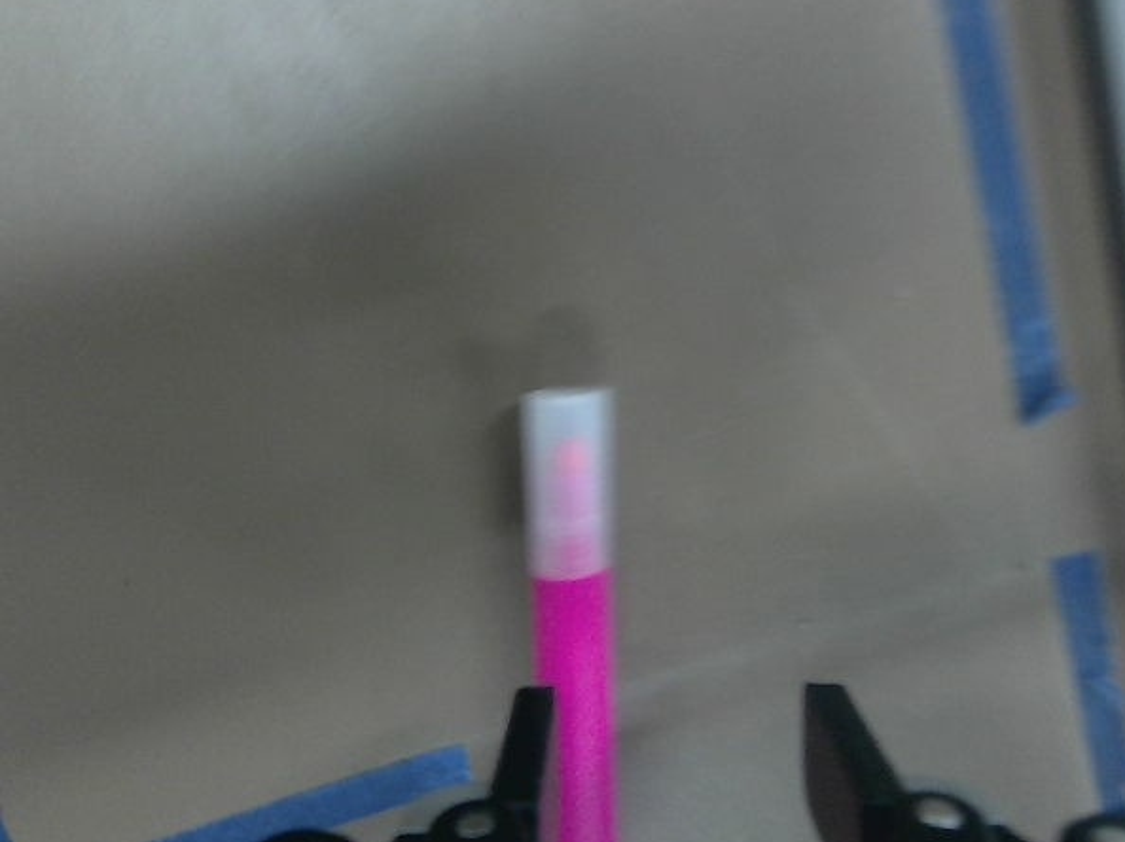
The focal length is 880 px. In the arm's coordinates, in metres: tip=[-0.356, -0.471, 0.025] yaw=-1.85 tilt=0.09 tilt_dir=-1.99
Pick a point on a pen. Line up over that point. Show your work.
Pen: pixel (574, 625)
Spot straight below the gripper: (655, 663)
Offset right in the picture ≈ -0.018 m
Offset up in the picture ≈ 0.013 m
Picture right, in the arm's axes = (cos(yaw), sin(yaw)) = (cos(-1.85), sin(-1.85)) = (-0.276, -0.961)
Picture up, in the arm's axes = (-sin(yaw), cos(yaw)) = (0.961, -0.276)
Move = offset right × picture right + offset up × picture up = -0.018 × (-0.276, -0.961) + 0.013 × (0.961, -0.276) = (0.017, 0.014) m
Goal = tip + move = (-0.356, -0.471) + (0.017, 0.014) = (-0.339, -0.457) m
Length of the move = √(0.017² + 0.014²) = 0.022 m
Lined up before moving (within 0.02 m)? 0.022 ≥ 0.02, so no
